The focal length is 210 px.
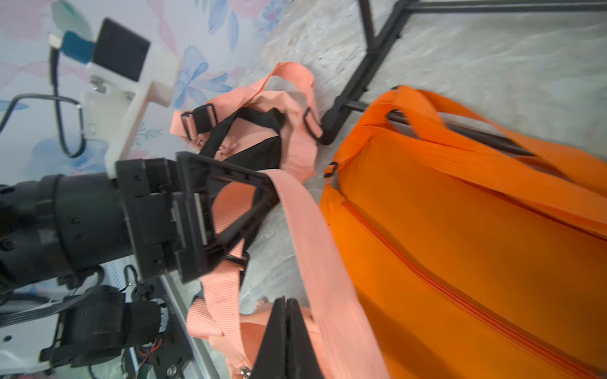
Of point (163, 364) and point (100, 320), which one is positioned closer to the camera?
point (100, 320)

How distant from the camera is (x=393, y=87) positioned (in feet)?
1.124

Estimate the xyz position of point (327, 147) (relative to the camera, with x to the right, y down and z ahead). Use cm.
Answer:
(6.3, -6.7, 35.8)

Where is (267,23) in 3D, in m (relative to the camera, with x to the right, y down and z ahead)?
(-0.064, -0.449, 0.614)

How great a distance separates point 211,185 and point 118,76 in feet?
0.287

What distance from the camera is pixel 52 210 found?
0.387ft

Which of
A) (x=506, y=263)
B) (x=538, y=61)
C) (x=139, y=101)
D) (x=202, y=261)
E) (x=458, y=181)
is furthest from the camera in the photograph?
(x=538, y=61)

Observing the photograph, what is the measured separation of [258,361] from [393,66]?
16.53 inches

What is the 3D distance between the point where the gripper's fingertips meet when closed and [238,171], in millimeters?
86

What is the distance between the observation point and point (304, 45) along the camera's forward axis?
473 mm

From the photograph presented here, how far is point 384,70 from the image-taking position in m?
0.360

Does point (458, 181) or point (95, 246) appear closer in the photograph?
point (95, 246)

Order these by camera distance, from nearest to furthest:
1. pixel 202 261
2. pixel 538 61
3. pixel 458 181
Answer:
1. pixel 202 261
2. pixel 458 181
3. pixel 538 61

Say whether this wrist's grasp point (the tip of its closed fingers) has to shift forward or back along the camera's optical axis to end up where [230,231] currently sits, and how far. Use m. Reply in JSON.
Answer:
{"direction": "forward", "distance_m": 0.044}

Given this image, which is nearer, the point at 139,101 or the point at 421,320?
the point at 139,101

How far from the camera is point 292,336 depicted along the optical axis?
70mm

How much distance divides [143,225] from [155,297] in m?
0.366

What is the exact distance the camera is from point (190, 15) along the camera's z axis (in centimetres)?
47.9

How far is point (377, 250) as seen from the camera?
0.250 metres

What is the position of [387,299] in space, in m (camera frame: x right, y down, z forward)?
(0.104, 0.109, 0.227)

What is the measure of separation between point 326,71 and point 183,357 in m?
0.526

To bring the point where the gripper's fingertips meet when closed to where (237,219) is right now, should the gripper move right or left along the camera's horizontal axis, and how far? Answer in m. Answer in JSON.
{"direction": "left", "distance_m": 0.038}

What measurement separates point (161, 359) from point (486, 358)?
16.85 inches

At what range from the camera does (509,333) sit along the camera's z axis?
181mm

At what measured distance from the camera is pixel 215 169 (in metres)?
0.131

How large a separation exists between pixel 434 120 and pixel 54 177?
13.18 inches

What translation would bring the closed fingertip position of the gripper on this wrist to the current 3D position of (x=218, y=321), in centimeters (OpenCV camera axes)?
(-5.5, 4.3, 6.8)
